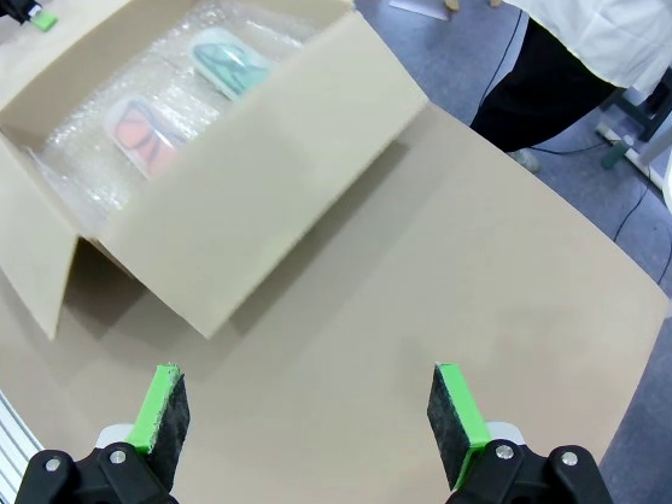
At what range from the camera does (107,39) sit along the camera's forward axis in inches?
16.84

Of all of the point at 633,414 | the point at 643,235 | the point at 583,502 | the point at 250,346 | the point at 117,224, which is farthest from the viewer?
the point at 643,235

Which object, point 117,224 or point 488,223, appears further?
point 488,223

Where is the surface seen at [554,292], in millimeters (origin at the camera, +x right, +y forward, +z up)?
(239, 439, -43)

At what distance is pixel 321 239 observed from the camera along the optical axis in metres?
0.444

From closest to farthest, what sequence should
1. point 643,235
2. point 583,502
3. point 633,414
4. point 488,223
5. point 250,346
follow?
point 583,502 < point 250,346 < point 488,223 < point 633,414 < point 643,235

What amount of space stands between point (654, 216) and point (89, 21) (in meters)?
1.929

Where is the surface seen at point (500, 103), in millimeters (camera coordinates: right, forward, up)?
(412, 1012, 378)

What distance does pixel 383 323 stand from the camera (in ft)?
1.372

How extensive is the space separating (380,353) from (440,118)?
289 mm

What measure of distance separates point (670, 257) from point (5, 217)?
199.3 cm

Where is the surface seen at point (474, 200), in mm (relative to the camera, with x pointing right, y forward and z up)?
(154, 469, 58)

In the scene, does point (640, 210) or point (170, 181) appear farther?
point (640, 210)

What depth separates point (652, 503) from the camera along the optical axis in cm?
108.5

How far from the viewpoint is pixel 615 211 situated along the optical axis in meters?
1.466

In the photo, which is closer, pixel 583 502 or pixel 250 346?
pixel 583 502

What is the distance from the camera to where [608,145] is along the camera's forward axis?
1.574 m

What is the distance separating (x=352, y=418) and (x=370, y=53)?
353 mm

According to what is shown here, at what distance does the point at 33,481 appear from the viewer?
7.0cm

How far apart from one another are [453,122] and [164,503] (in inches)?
20.08

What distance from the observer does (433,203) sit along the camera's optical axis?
46.5cm

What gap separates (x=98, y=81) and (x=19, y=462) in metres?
0.449

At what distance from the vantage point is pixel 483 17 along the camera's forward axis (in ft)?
5.968
